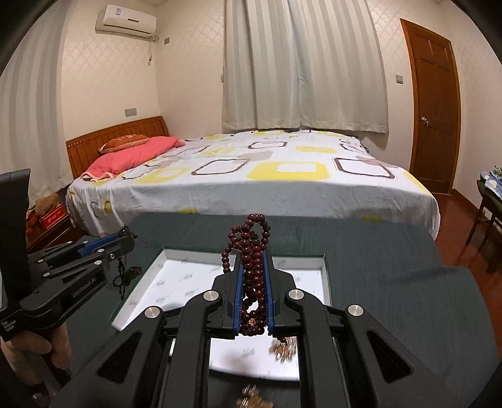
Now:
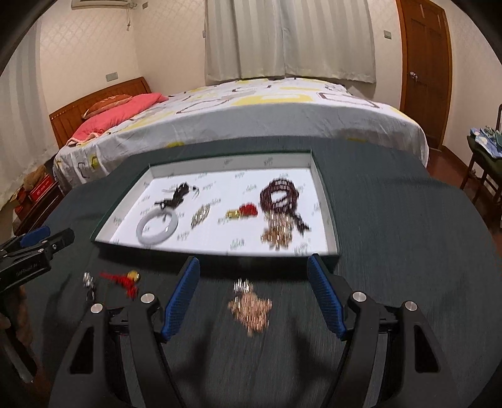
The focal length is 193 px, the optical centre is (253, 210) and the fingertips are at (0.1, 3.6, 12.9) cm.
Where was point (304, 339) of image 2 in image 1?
out of view
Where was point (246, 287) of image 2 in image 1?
[253, 391]
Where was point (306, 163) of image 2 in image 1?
[317, 266]
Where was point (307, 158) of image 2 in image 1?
[319, 261]
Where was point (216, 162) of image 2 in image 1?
[230, 257]
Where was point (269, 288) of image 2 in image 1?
[272, 393]
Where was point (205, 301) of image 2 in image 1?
[217, 397]
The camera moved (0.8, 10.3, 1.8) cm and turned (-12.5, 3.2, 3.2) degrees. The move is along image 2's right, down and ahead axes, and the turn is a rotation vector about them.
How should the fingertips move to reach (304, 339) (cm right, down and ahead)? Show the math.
Match in image 1: out of view, so can't triangulate
Estimated depth: about 13.5 cm
Right of the camera: about 4.4 cm
Down from the camera: about 11.1 cm
From the fingertips = (right, down, depth) - fingertips = (4.4, 11.1, 13.5) - (0.1, 3.6, 12.9) = (4.3, 7.5, 0.6) cm
Between the fingers? no
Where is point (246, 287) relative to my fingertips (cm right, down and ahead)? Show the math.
Match in image 1: (253, 391)
Lens distortion: too large to triangulate
Estimated depth: about 18.0 cm
Right of the camera: about -0.7 cm
Down from the camera: about 7.7 cm
From the fingertips = (right, down, depth) - fingertips = (-0.7, 7.7, 18.0) - (0.1, 3.6, 12.9) = (-0.8, 4.1, 5.1) cm
Between the fingers? no
